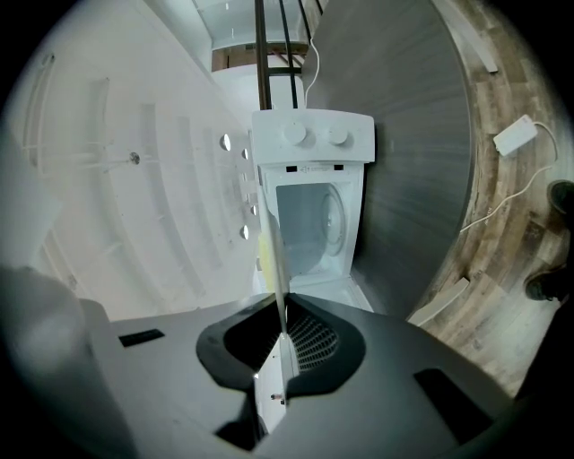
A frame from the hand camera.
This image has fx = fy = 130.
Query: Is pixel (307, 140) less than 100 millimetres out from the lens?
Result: No.
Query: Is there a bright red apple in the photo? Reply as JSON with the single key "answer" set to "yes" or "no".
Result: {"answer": "no"}
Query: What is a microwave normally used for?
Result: It is used for heating or cooking food.
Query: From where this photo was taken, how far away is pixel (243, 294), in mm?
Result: 4514
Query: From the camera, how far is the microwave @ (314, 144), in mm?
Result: 244
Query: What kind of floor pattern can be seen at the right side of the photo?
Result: Wood planks
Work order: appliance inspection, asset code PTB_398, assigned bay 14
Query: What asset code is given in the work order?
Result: PTB_398
